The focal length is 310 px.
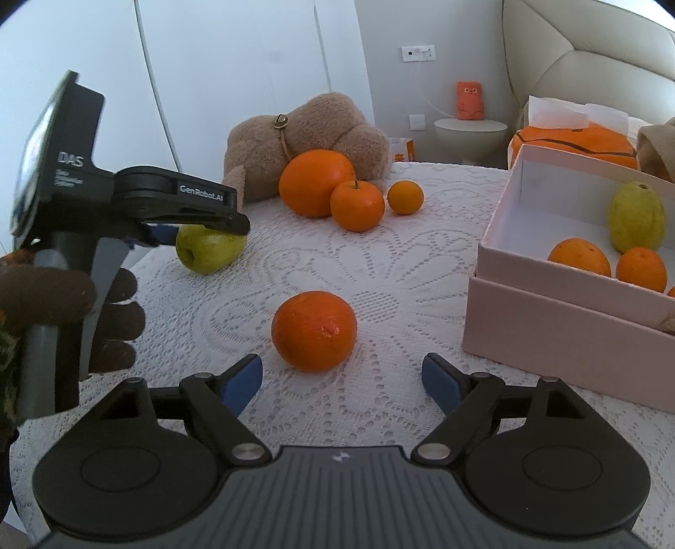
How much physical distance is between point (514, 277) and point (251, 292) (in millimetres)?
187

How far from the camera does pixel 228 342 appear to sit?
19.8 cm

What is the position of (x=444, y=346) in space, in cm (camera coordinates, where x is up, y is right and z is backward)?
(-3.4, 5.7, -16.8)

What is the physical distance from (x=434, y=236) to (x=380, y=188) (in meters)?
0.106

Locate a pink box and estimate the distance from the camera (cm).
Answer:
(561, 296), 10.8 cm

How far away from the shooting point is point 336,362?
0.158 metres

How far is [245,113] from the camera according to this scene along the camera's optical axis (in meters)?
0.727

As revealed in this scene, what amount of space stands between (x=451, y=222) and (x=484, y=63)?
4.655 ft

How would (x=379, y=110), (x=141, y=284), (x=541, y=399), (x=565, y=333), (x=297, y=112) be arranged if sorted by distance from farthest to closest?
(x=379, y=110) > (x=297, y=112) > (x=141, y=284) > (x=565, y=333) > (x=541, y=399)

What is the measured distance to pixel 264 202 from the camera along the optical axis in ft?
1.258

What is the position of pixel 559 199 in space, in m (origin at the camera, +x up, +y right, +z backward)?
(0.081, 0.207, -0.241)

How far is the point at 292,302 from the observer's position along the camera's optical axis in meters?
0.162

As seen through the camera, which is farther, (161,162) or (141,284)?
(161,162)

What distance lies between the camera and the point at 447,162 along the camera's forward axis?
4.974ft

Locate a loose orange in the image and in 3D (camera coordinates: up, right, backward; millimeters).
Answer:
(314, 330), at (-22, -13, -150)

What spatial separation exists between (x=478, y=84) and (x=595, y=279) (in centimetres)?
153.9

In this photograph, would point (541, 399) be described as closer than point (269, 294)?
Yes

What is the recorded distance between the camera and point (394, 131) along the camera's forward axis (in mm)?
1554

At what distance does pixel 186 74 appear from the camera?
527mm

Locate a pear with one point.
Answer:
(636, 220)
